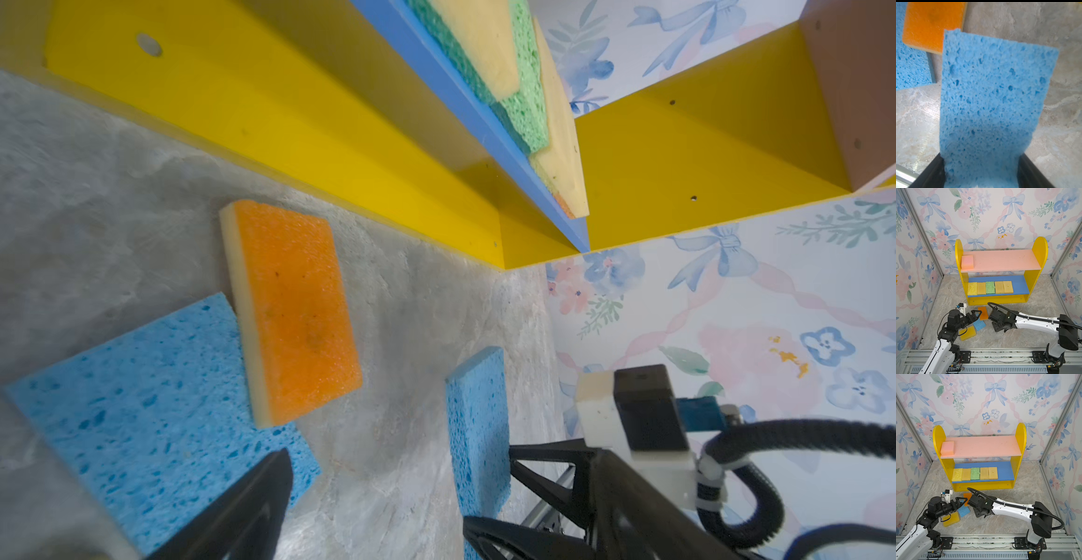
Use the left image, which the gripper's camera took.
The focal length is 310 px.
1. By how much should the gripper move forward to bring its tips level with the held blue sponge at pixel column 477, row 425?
about 8.5 centimeters
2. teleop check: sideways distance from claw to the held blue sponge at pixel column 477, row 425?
right by 2.6 centimeters
